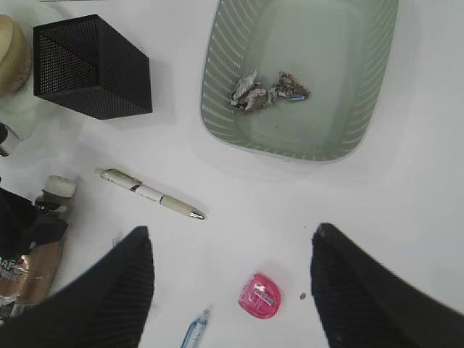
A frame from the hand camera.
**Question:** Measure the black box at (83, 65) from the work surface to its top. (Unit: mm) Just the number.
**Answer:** 108

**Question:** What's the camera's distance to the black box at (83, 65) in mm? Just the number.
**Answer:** 426

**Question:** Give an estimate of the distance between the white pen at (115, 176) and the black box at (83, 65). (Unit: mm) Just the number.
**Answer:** 137

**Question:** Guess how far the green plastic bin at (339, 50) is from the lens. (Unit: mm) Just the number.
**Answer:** 391

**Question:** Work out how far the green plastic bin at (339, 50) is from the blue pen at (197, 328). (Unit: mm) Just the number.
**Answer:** 338

